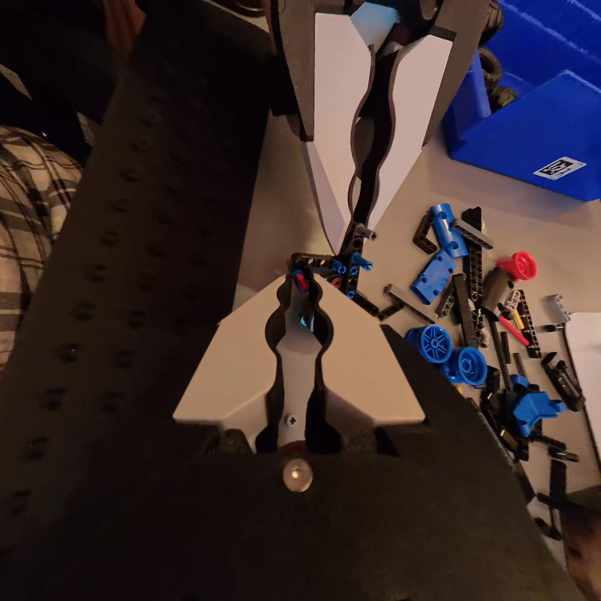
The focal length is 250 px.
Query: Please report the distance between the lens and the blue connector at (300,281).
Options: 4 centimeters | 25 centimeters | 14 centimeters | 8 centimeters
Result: 14 centimeters
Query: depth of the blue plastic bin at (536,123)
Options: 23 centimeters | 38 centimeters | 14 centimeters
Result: 23 centimeters
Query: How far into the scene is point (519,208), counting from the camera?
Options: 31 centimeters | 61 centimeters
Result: 31 centimeters
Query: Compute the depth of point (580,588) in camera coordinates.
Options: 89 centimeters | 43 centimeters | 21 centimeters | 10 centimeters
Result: 21 centimeters
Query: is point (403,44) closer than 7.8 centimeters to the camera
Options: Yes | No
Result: No
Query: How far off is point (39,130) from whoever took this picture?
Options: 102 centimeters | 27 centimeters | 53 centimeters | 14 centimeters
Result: 27 centimeters
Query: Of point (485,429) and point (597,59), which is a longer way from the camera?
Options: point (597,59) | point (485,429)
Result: point (597,59)
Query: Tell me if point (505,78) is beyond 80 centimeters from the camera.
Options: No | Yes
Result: No
